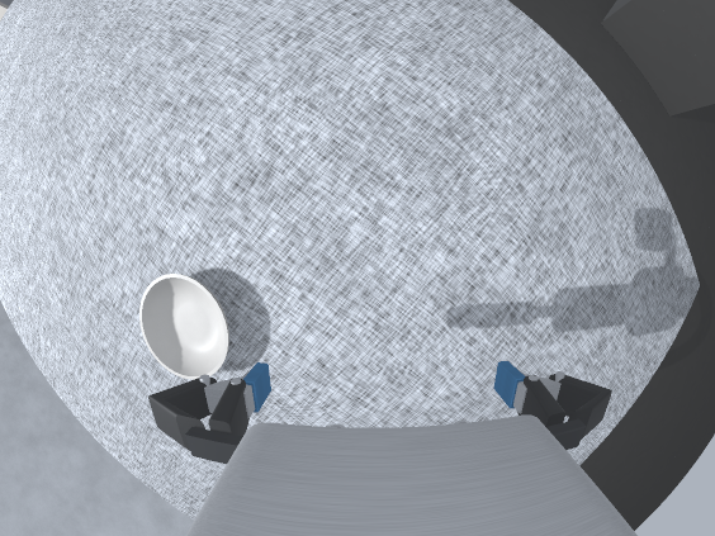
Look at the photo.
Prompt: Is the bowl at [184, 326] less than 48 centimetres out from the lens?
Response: Yes

